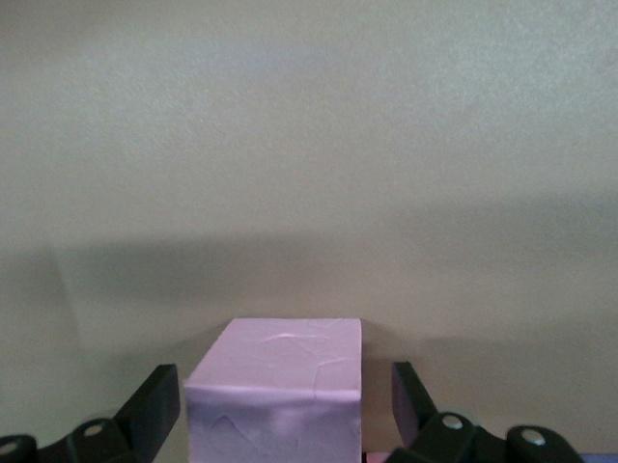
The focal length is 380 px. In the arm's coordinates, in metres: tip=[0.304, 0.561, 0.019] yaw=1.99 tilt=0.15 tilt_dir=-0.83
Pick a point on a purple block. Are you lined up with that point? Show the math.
Purple block: pixel (273, 391)
Where the gripper would land: (286, 368)
Offset right in the picture: about 0.004 m
Offset up in the picture: about 0.014 m, after correcting for the viewing angle (in raw pixels, the point is below the landing spot)
Picture right, in the arm's axes = (cos(yaw), sin(yaw)) = (cos(1.99), sin(1.99)) = (-0.407, 0.913)
Picture up, in the arm's axes = (-sin(yaw), cos(yaw)) = (-0.913, -0.407)
Move = offset right * picture right + offset up * picture up = 0.004 * (-0.407, 0.913) + 0.014 * (-0.913, -0.407) = (-0.014, -0.002) m
New position = tip + move = (0.304, 0.561) + (-0.014, -0.002) = (0.290, 0.559) m
Distance to move = sqrt((-0.014)^2 + (-0.002)^2) = 0.014 m
Lined up (within 0.02 m)? 0.014 < 0.02, so yes
